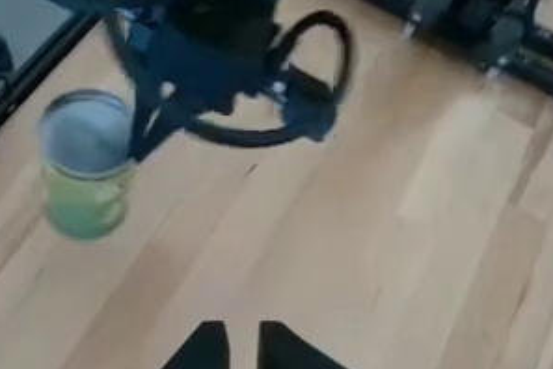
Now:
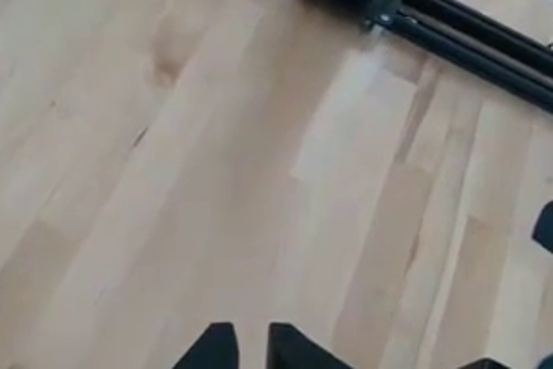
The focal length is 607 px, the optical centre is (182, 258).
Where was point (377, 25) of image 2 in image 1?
[493, 67]
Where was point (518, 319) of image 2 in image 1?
out of view
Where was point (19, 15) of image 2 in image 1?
hidden
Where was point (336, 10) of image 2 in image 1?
[451, 51]
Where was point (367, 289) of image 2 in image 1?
[472, 332]
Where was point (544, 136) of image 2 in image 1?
out of view
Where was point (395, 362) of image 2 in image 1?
out of view
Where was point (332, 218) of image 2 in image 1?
[438, 258]
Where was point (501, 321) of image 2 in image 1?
out of view
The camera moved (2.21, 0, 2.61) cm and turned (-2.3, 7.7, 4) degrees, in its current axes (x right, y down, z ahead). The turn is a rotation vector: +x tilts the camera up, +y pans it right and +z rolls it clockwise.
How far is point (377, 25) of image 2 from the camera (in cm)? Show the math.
In image 1: (493, 67)
Lens distortion: small
Corrected for the turn = (493, 67) rotated by (2.3, -7.7, -4) degrees = (386, 34)
Disparity in x = 386 - 377 = 9 px, too small to triangulate
Estimated depth ≈ 70.4 cm
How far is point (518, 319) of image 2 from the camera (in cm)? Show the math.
In image 1: out of view, so can't triangulate
Estimated depth ≈ 58.7 cm
